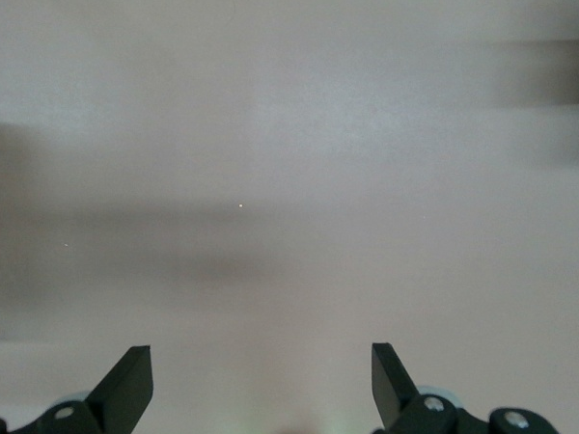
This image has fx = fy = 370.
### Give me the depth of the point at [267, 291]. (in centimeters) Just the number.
66

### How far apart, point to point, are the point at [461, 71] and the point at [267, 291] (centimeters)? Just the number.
48

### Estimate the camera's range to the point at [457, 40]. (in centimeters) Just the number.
58

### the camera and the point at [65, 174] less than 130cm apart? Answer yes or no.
yes

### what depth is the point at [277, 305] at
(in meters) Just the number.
0.66

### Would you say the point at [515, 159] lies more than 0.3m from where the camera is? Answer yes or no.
yes

